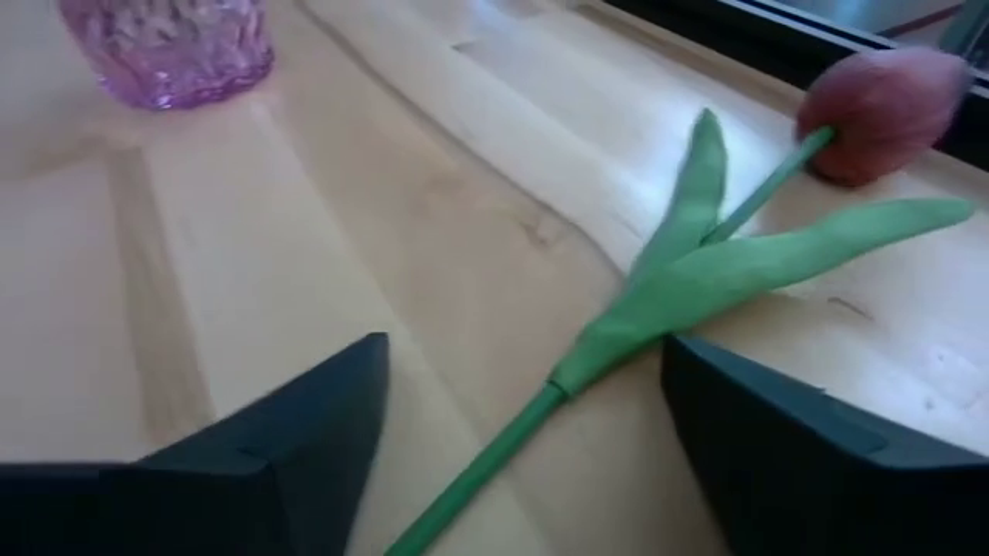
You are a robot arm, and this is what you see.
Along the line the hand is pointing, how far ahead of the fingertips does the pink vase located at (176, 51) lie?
about 0.103 metres
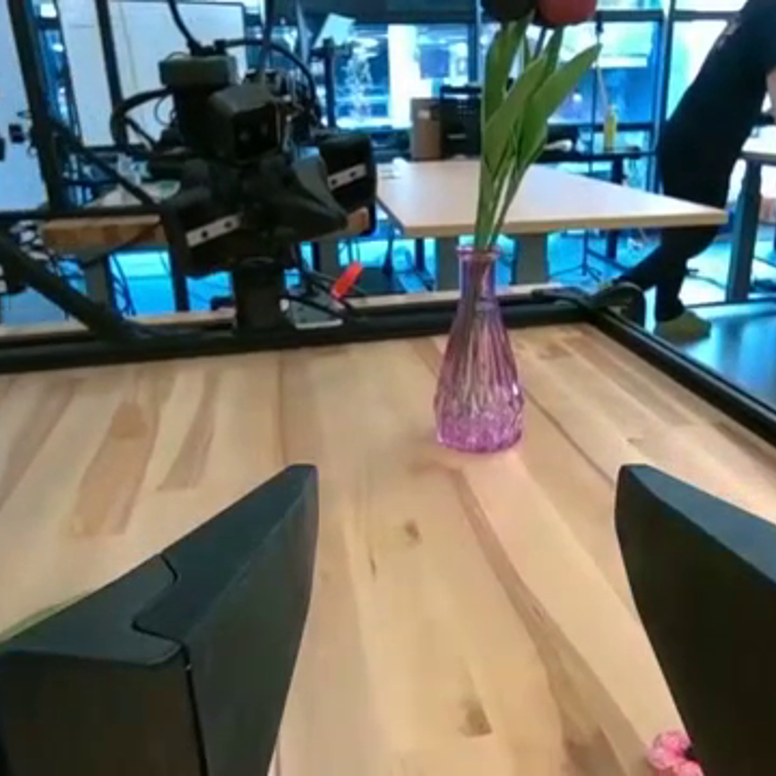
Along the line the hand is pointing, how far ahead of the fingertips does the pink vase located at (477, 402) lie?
about 0.379 metres
